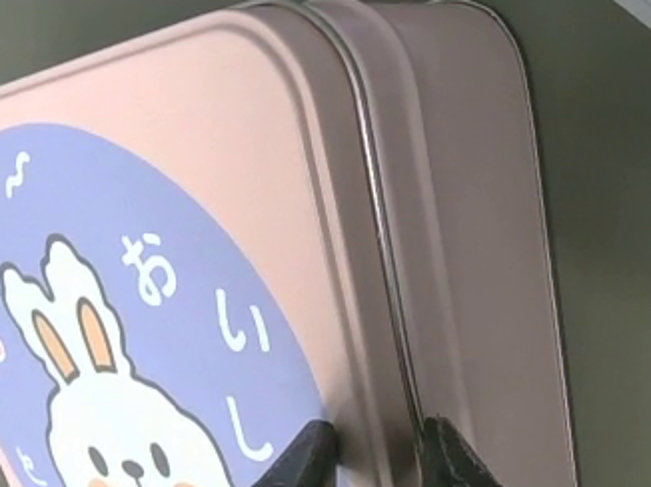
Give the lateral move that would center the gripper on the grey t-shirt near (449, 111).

I don't see any grey t-shirt in this image.

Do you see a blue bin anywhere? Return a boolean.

False

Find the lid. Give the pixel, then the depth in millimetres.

(118, 246), 165 millimeters

